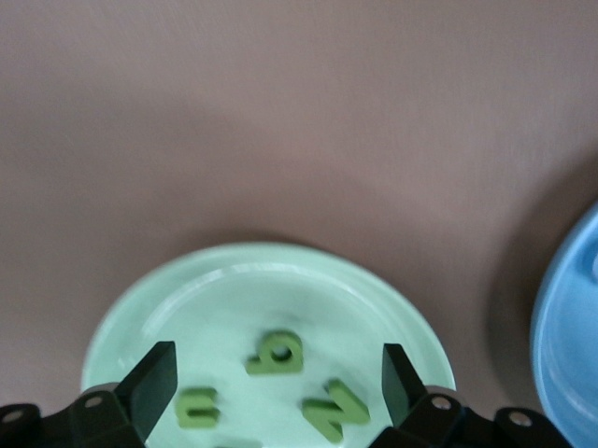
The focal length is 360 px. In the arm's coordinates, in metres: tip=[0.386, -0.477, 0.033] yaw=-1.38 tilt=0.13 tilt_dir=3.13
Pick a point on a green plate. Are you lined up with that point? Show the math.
Green plate: pixel (212, 301)
Going straight down, the gripper lands at: (284, 326)
Gap right in the picture ≈ -0.039 m
Gap up in the picture ≈ 0.016 m
Picture right, in the arm's axes = (cos(yaw), sin(yaw)) = (cos(-1.38), sin(-1.38)) = (0.190, -0.982)
Picture up, in the arm's axes = (-sin(yaw), cos(yaw)) = (0.982, 0.190)
Move = gap right · picture right + gap up · picture up = -0.039 · (0.190, -0.982) + 0.016 · (0.982, 0.190) = (0.008, 0.041) m
New position = tip + move = (0.386, -0.477) + (0.008, 0.041) = (0.394, -0.436) m
Distance to move = √(0.008² + 0.041²) = 0.042 m
Lined up (within 0.02 m)? 0.042 ≥ 0.02, so no
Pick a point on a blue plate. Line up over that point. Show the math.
Blue plate: pixel (565, 312)
Going straight down, the gripper lands at: (284, 326)
Gap right in the picture ≈ 0.148 m
Gap up in the picture ≈ 0.009 m
Picture right, in the arm's axes = (cos(yaw), sin(yaw)) = (cos(-1.38), sin(-1.38)) = (0.190, -0.982)
Picture up, in the arm's axes = (-sin(yaw), cos(yaw)) = (0.982, 0.190)
Move = gap right · picture right + gap up · picture up = 0.148 · (0.190, -0.982) + 0.009 · (0.982, 0.190) = (0.037, -0.144) m
New position = tip + move = (0.386, -0.477) + (0.037, -0.144) = (0.423, -0.621) m
Distance to move = √(0.037² + (-0.144)²) = 0.149 m
Lined up already (within 0.02 m)? 0.149 ≥ 0.02, so no
